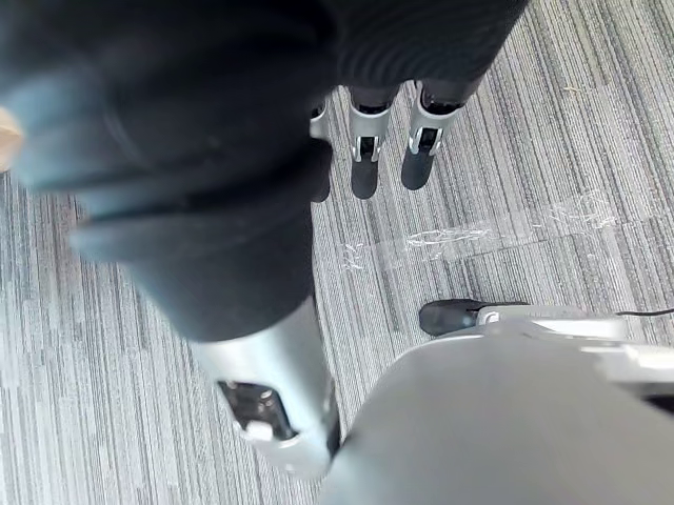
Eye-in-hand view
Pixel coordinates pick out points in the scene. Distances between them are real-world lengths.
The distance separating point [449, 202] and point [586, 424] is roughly 56.3 centimetres.
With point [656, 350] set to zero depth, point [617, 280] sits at 37.9 centimetres.
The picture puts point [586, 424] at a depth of 8.5 centimetres.
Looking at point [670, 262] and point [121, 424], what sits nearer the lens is point [670, 262].
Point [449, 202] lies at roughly 60.0 centimetres from the camera.
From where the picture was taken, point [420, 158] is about 17.2 centimetres away.
